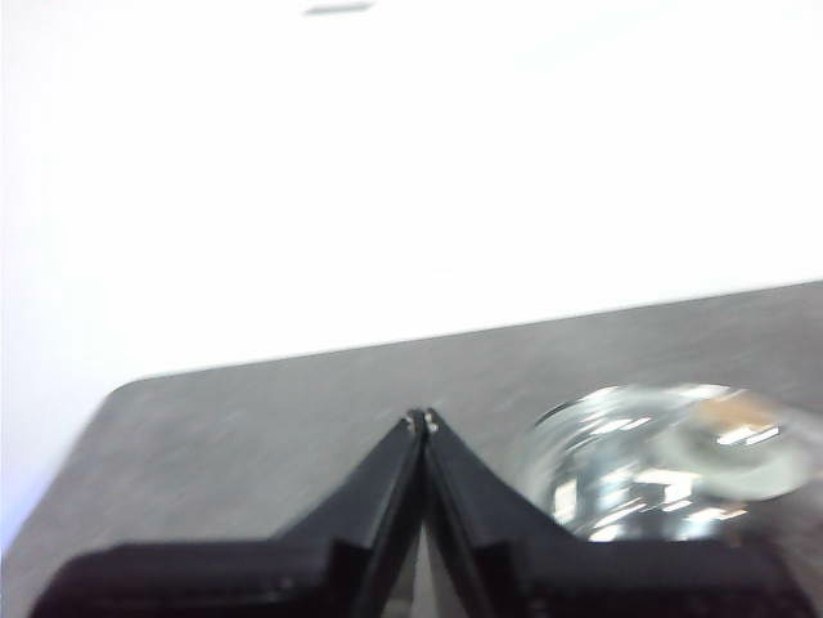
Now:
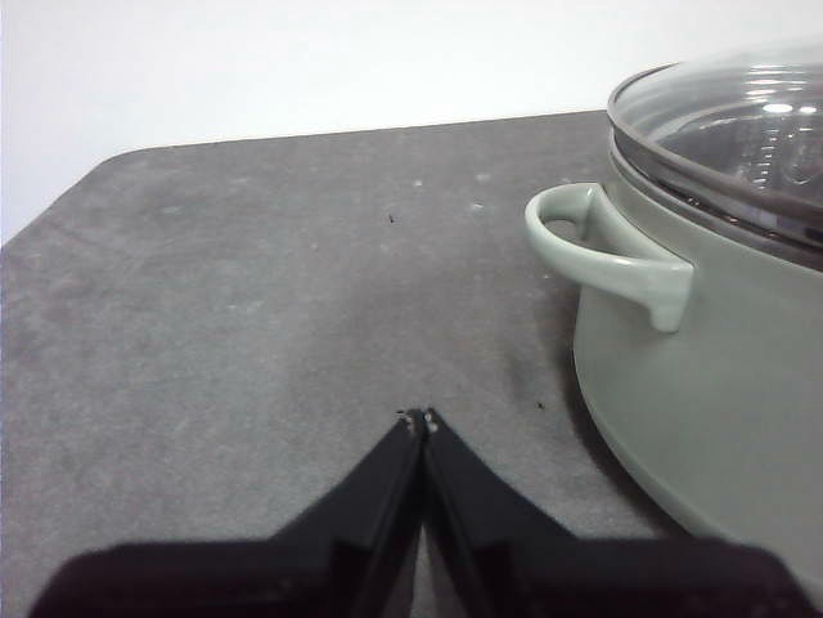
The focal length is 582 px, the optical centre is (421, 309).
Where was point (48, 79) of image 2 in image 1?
[63, 331]
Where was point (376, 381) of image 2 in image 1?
out of view
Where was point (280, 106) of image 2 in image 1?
[264, 336]
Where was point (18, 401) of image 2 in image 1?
out of view
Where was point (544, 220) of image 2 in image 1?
hidden
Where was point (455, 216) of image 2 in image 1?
hidden
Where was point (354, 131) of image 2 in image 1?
[326, 351]
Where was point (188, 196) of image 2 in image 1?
[190, 436]
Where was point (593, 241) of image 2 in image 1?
hidden
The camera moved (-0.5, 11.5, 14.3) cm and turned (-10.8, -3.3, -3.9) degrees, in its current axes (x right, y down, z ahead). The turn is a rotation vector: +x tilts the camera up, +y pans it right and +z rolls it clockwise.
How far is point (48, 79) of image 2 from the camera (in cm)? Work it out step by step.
Same point in image 1: (63, 331)
Lens distortion: small
Without the rotation = (63, 331) rotated by (10.8, 3.3, 3.9) degrees = (106, 199)
Shift in y = 199 - 79 = 120 px
Pixels from centre = 199 - 309 = -110 px
Depth = (focal length * move down - pixels from centre * move ahead) / shift = (582 * 11.5 - (-110) * 14.3) / 120 = (6693 - (-1573)) / 120 = 8266 / 120 = 68.9 cm
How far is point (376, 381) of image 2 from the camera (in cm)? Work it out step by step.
Same point in image 1: out of view, so can't triangulate
Depth by eye: about 33.4 cm
